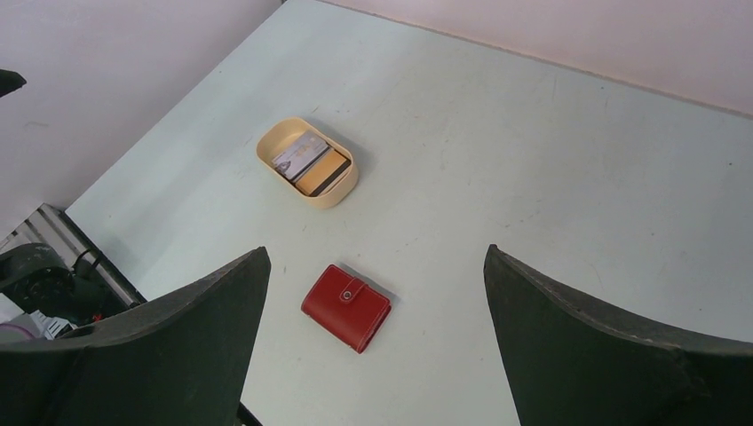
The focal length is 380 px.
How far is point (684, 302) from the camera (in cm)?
43.7
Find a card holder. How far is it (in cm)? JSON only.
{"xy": [344, 303], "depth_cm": 50.2}
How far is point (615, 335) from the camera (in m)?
0.070
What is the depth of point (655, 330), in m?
0.074
